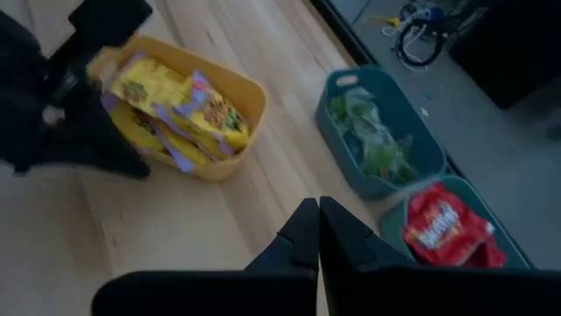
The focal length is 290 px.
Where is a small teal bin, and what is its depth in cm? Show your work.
Pixel: (400, 118)
Endpoints: (332, 152), (413, 108)
Apparent span = √((413 − 332)² + (152 − 108)²) = 92 px
Real span ≈ 11.1 cm
Depth = focal length × real span / apparent span = 290 × 11.1 / 92 = 35.0 cm
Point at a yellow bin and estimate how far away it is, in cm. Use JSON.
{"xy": [238, 88], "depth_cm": 29.1}
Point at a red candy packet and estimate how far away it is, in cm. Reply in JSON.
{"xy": [447, 232], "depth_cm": 27.3}
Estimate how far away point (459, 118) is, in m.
1.799
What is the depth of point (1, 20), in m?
0.152
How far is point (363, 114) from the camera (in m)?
0.332
